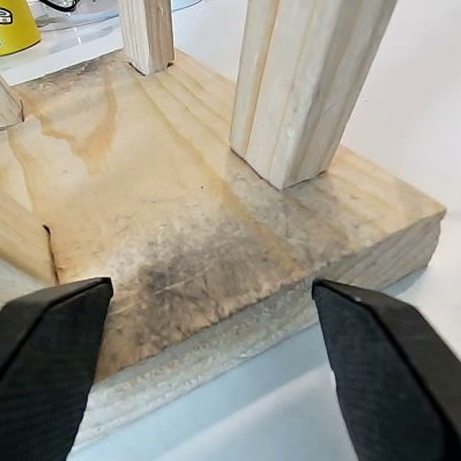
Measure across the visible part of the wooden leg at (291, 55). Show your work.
Physical span: about 4.4 cm
Edge pixels: (244, 37), (363, 83)
Apparent span = sqrt((363 - 244)^2 + (83 - 37)^2) = 128 px
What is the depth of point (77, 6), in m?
0.480
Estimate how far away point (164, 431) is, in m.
0.110
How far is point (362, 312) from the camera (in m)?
0.072
